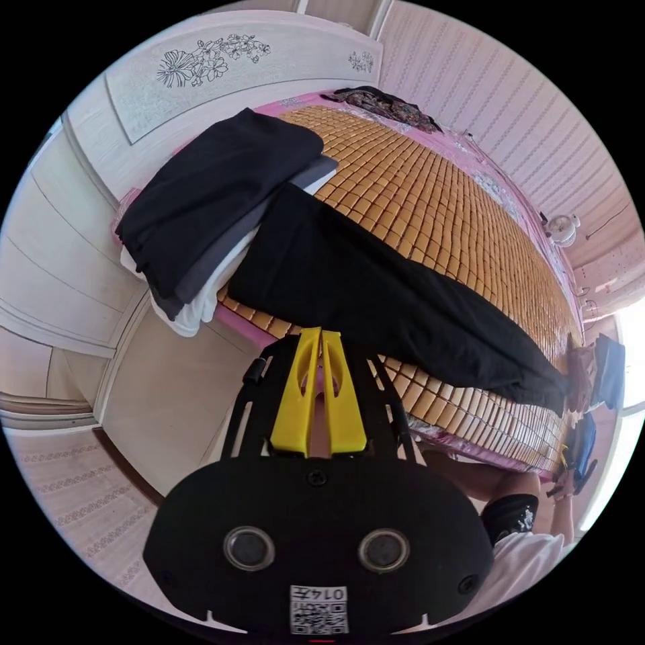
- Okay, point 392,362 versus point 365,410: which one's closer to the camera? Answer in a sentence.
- Point 392,362 and point 365,410 differ in depth, and the closer of them is point 365,410.
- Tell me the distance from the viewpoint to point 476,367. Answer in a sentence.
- In this image, the depth of point 476,367 is roughly 24.5 centimetres.
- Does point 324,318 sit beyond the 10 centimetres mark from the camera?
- yes
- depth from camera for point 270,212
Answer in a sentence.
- The distance between the lens and point 270,212 is 22.4 centimetres.
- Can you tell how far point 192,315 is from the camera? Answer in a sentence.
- The z-distance from the camera to point 192,315 is 23.2 centimetres.
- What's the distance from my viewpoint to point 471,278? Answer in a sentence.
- Seen from the camera, point 471,278 lies at a depth of 32.0 centimetres.
